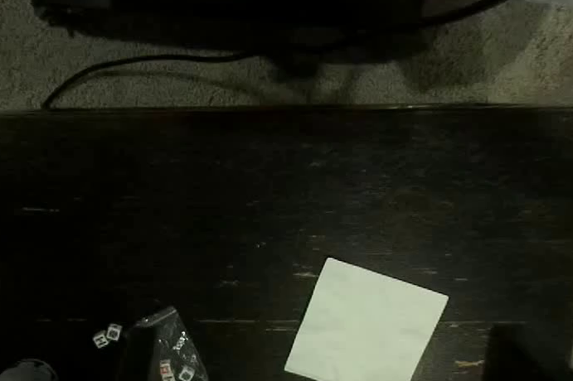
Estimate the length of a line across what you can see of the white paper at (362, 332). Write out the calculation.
Real size: about 16.0 cm
Opposite edges: (305, 313), (422, 352)
Size in pixels = sqrt((422 - 305)^2 + (352 - 313)^2) = 123 px
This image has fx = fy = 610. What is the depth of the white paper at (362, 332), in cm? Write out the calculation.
Distance from the camera = focal length * real size / size in pixels = 610 * 16.0 / 123 = 79.3 cm
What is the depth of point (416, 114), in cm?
71.5
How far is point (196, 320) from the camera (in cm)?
81.3
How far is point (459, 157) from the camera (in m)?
0.722
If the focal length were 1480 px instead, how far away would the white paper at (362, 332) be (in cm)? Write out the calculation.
Distance from the camera = focal length * real size / size in pixels = 1480 * 16.0 / 123 = 192.5 cm
